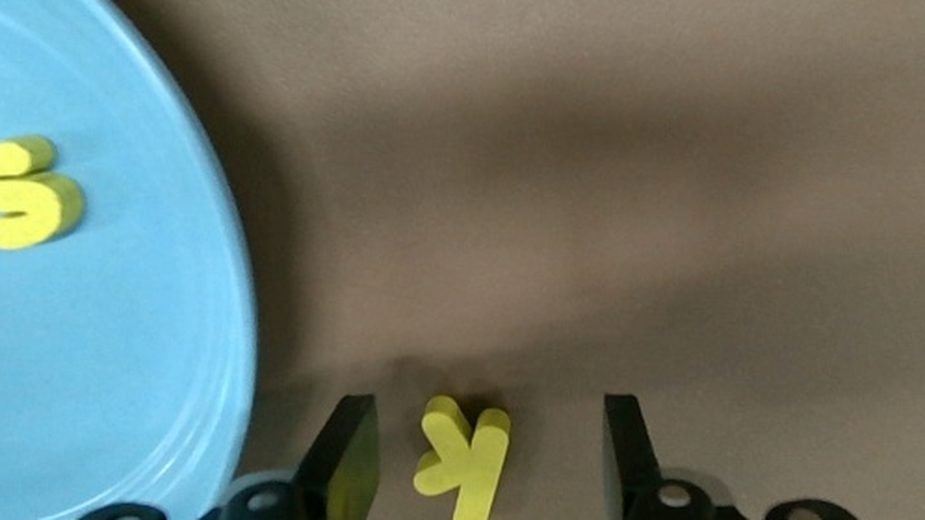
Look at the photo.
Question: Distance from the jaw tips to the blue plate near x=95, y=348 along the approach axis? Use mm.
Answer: About 13mm, forward only.

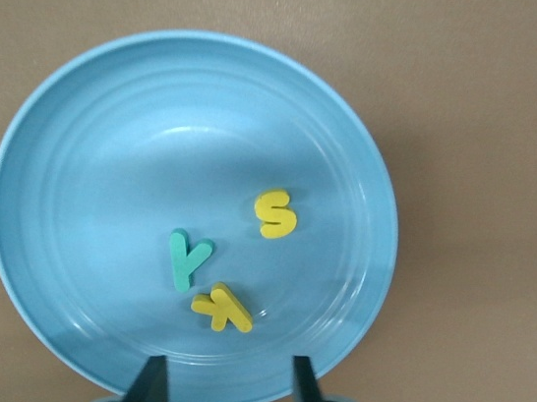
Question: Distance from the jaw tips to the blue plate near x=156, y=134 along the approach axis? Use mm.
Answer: About 33mm, forward only.

